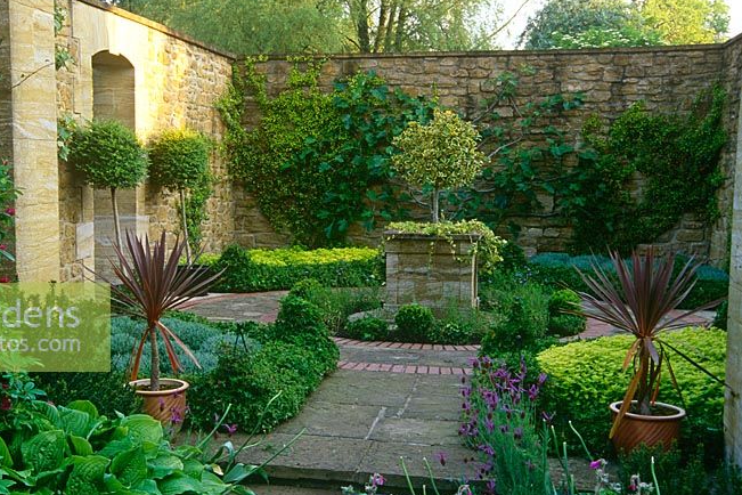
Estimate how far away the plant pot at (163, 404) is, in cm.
413.3
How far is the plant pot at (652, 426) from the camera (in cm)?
374.2
